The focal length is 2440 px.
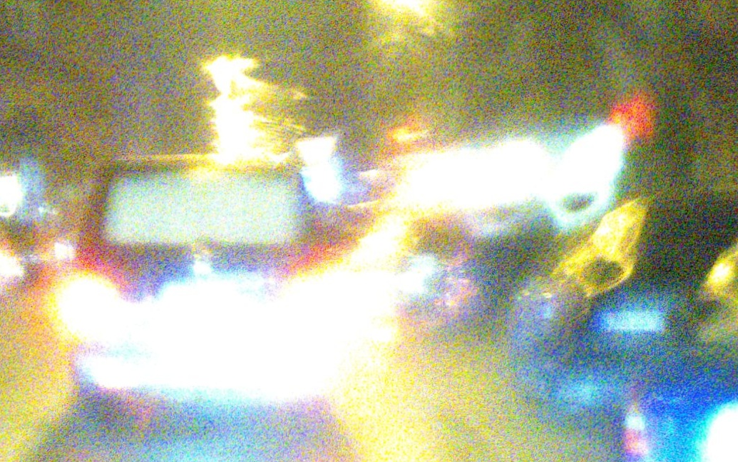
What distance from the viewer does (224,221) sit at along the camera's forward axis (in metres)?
16.8

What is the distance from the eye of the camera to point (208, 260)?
16.8 metres

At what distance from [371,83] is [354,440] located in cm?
4861

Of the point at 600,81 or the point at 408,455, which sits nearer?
the point at 408,455

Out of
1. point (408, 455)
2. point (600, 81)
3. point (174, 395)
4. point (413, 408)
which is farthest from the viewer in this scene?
point (600, 81)

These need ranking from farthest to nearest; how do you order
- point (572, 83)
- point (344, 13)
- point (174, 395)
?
1. point (344, 13)
2. point (572, 83)
3. point (174, 395)

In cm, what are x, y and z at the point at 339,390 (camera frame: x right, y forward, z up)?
(-21, 1686, -110)

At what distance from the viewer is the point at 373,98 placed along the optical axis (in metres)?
65.0

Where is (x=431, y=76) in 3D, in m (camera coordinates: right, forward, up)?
(1.65, 65.04, 4.06)

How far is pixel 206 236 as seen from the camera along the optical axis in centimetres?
1684

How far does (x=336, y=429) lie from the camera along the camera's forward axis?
1706 cm

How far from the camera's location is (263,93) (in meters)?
65.0

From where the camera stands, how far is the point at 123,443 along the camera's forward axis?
54.6 feet

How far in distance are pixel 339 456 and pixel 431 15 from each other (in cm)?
4910

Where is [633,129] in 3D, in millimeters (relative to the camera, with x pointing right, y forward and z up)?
(6335, 58908, 2412)

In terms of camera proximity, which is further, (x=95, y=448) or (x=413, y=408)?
(x=413, y=408)

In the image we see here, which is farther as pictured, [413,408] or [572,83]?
[572,83]

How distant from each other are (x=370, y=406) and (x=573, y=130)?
4748 centimetres

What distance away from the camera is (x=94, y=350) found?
54.3 ft

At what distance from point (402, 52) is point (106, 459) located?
161ft

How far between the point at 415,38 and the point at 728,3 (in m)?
8.56

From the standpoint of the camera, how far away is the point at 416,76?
65040 millimetres

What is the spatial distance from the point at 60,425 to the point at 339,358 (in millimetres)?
2153
